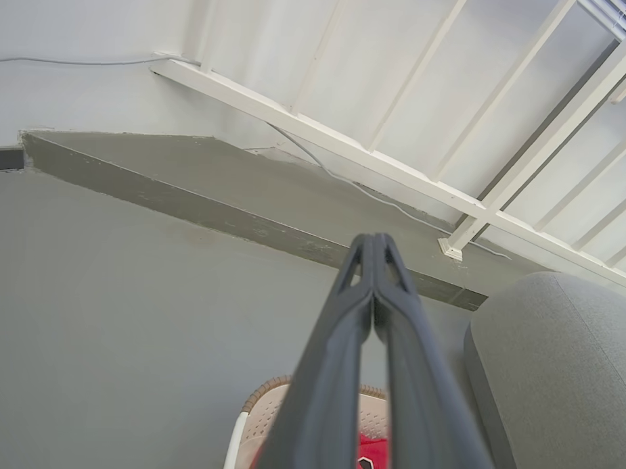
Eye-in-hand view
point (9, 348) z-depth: 17.5 inches
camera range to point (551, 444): 17.4 inches
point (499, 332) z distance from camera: 23.8 inches
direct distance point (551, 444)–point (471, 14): 36.7 inches
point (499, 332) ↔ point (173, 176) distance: 28.2 inches
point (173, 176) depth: 27.4 inches
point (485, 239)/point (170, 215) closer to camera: Point (170, 215)
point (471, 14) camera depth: 30.1 inches
